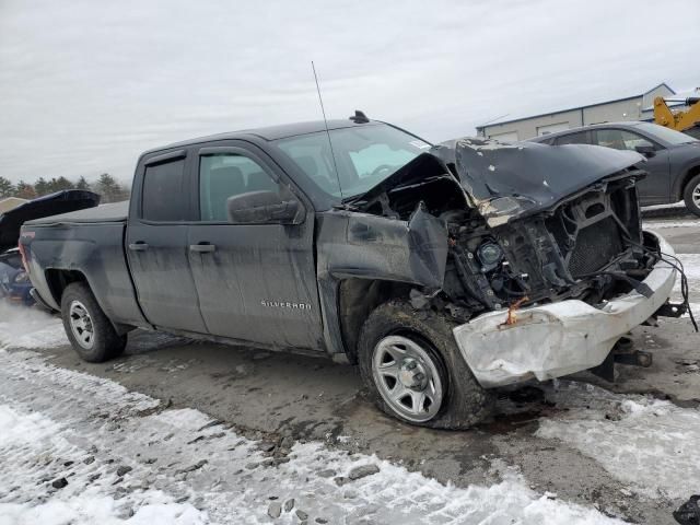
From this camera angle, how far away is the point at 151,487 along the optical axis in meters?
3.15

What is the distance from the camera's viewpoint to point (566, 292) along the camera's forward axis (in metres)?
3.03

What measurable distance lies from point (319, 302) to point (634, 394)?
75.9 inches

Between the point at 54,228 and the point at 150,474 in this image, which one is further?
the point at 54,228

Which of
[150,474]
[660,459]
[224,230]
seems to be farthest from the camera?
[224,230]

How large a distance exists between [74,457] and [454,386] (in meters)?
2.44

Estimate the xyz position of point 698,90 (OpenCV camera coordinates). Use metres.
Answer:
(10.24, -5.06, 16.91)

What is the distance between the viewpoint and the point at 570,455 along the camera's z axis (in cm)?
283

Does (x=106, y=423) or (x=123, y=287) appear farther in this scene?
(x=123, y=287)

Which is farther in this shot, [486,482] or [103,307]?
[103,307]

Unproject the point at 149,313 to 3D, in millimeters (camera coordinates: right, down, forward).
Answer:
(-1733, 439, 4969)

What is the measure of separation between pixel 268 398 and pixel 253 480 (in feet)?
3.74

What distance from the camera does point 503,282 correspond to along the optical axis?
308 centimetres

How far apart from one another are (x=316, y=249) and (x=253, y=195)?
519mm

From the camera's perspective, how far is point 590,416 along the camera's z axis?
10.4 ft

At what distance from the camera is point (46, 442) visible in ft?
12.9

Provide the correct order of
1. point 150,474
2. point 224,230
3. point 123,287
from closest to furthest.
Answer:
point 150,474
point 224,230
point 123,287

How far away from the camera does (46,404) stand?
4.75m

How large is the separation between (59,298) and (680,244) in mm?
7287

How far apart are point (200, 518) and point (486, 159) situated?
93.2 inches

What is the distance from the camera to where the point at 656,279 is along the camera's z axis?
319 cm

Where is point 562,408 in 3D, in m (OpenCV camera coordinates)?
(1.23, 0.84, 3.33)

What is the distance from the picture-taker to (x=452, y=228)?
10.2ft
